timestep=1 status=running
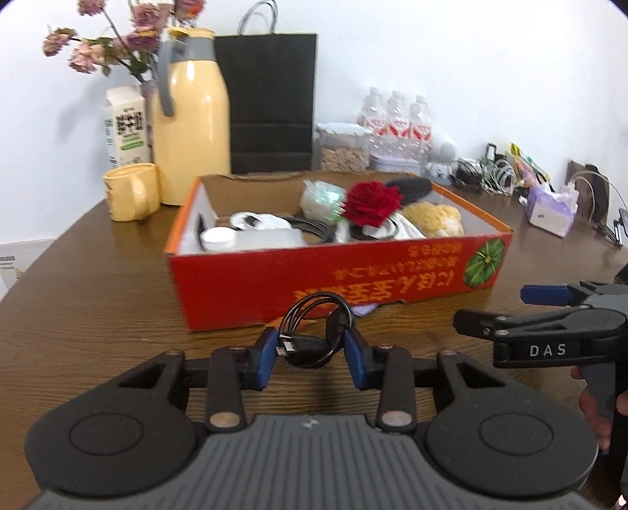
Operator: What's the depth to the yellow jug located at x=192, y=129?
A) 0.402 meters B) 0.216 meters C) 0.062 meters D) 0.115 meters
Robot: A
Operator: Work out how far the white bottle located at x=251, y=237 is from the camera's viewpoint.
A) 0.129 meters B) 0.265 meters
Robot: B
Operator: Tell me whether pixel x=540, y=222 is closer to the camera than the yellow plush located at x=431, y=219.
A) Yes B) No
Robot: B
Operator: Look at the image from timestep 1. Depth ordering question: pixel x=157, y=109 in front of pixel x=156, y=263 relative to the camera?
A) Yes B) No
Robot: B
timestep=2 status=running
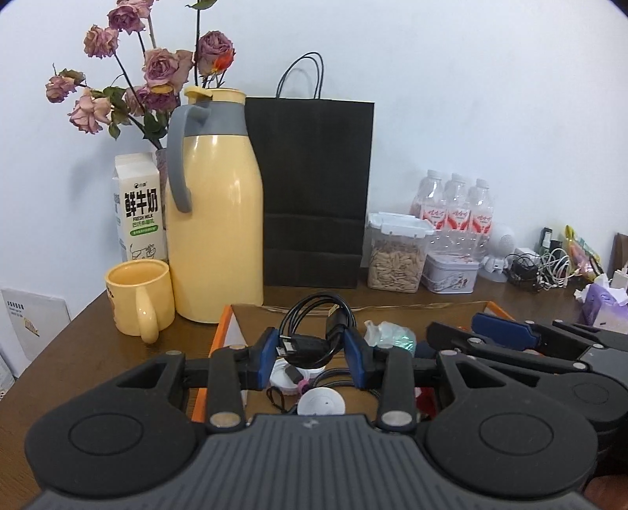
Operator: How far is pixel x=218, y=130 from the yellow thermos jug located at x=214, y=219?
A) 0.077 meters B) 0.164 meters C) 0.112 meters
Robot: C
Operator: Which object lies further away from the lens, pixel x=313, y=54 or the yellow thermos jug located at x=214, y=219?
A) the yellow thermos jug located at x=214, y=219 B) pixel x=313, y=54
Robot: B
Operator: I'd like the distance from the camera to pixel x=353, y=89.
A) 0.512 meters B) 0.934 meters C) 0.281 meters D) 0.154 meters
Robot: A
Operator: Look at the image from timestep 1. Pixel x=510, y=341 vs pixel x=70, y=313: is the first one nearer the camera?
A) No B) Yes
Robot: B
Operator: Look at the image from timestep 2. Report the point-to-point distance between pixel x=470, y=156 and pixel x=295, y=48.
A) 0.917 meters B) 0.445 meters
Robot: B
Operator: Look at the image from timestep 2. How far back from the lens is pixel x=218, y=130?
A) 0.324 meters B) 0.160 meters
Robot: A
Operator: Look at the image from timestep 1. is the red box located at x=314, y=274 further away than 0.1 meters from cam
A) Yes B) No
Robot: A
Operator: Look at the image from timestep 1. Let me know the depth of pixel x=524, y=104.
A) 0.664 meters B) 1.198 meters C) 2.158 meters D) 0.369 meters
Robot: A
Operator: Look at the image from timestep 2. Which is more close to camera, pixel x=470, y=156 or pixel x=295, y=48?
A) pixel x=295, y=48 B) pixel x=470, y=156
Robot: A
